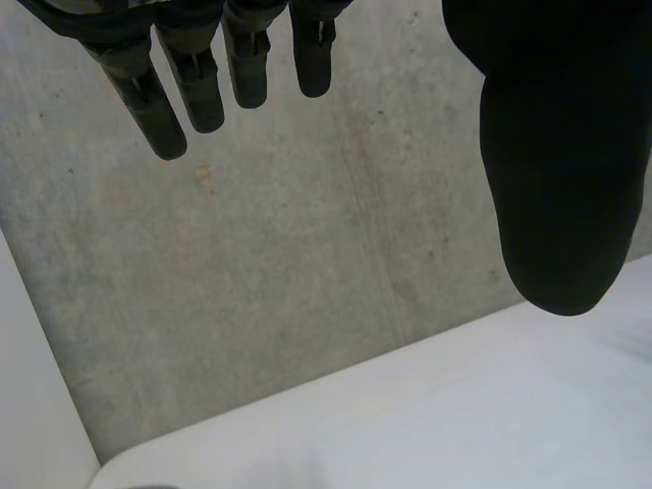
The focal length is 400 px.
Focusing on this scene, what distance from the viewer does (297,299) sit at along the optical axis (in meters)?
0.71

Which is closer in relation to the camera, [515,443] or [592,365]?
[515,443]

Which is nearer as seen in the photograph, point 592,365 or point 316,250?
point 592,365

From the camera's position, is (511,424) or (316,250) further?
(316,250)

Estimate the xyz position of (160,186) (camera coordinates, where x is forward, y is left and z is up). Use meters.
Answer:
(0.656, 0.274, 0.101)

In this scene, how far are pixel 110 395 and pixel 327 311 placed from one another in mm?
396

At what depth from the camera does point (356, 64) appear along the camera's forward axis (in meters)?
0.69

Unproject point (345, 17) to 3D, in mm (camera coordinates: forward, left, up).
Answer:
(683, -32, 396)

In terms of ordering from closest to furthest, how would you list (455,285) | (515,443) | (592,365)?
(515,443) → (592,365) → (455,285)

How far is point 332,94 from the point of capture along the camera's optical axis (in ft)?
2.27

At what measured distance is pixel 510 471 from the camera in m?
0.39

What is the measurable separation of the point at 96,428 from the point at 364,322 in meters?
0.49

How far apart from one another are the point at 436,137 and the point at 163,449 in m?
0.71

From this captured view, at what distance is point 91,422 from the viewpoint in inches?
26.38

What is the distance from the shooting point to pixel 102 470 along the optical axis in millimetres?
642

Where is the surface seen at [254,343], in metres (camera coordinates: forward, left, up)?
(0.708, 0.129, -0.170)

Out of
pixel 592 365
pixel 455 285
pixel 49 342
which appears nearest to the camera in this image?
pixel 592 365

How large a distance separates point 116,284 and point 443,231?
0.58 m

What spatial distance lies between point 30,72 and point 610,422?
0.90 meters

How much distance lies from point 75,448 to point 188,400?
17.5 cm

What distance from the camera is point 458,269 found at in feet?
2.51

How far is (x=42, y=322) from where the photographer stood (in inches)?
25.34

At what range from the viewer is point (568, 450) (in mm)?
394
